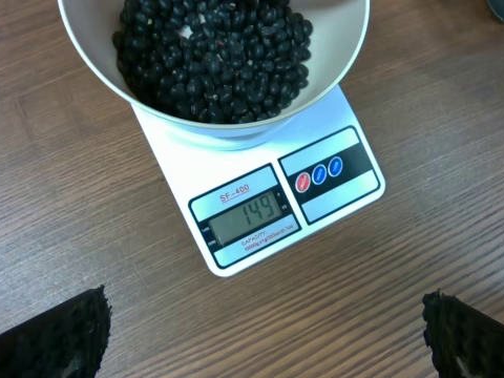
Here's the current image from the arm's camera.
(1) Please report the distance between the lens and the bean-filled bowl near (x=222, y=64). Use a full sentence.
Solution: The bean-filled bowl near (x=222, y=64) appears at a camera distance of 24 cm.
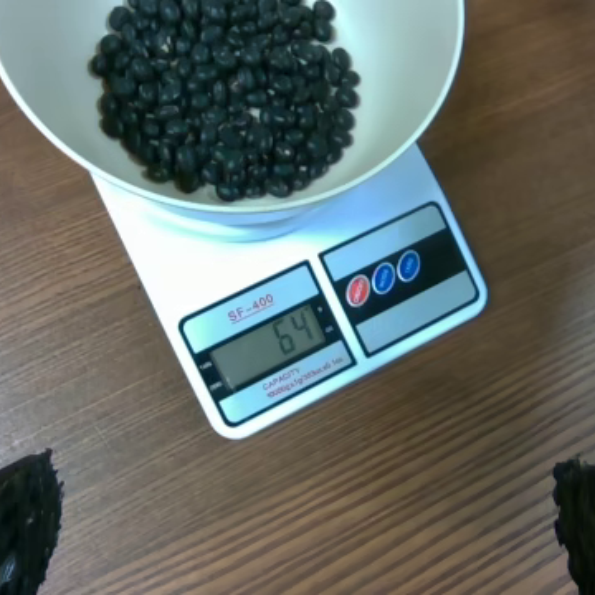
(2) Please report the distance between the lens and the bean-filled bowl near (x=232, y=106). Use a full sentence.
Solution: The bean-filled bowl near (x=232, y=106) appears at a camera distance of 24 cm.
